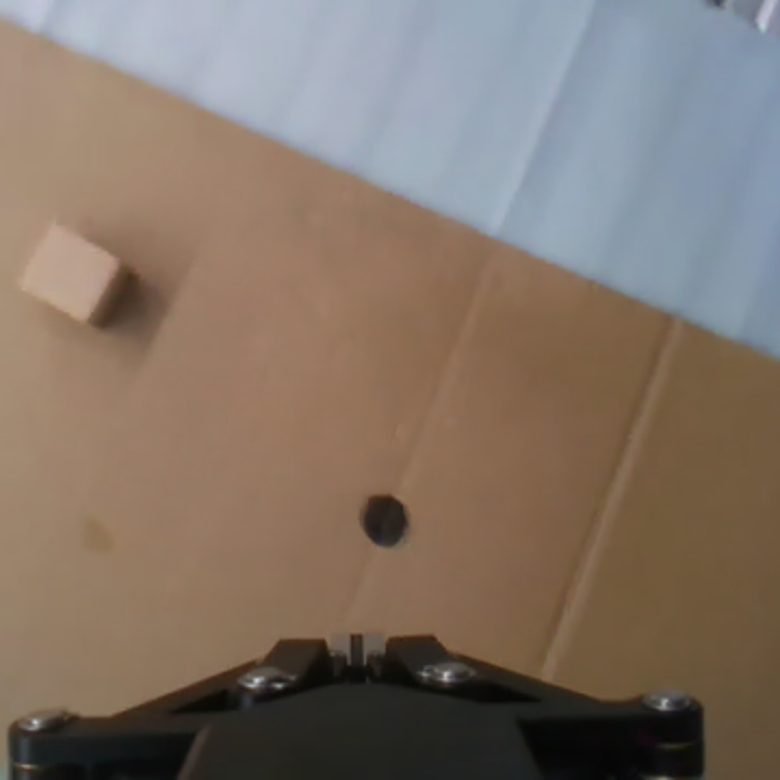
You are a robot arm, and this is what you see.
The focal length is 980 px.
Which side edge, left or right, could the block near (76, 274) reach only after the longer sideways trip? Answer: right
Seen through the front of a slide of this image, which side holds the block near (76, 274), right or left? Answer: left
